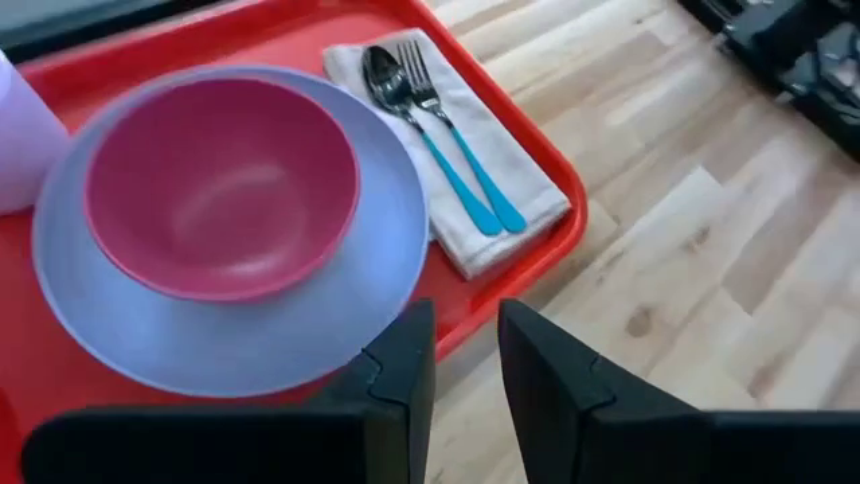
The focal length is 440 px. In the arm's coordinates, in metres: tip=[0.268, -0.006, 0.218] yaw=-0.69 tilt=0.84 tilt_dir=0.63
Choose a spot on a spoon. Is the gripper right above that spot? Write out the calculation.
Spoon: at (390, 82)
Where the gripper would land: (365, 409)
Error right in the picture ≈ 0.002 m
Error up in the picture ≈ 0.276 m
Picture right, in the arm's axes = (cos(yaw), sin(yaw)) = (cos(-0.69), sin(-0.69)) = (0.771, -0.637)
Picture up, in the arm's axes = (-sin(yaw), cos(yaw)) = (0.637, 0.771)
Move = error right · picture right + error up · picture up = 0.002 · (0.771, -0.637) + 0.276 · (0.637, 0.771) = (0.177, 0.212) m
New position = tip + move = (0.268, -0.006) + (0.177, 0.212) = (0.445, 0.206) m
Distance to move = √(0.177² + 0.212²) = 0.276 m
Lined up (within 0.02 m)? 0.276 ≥ 0.02, so no
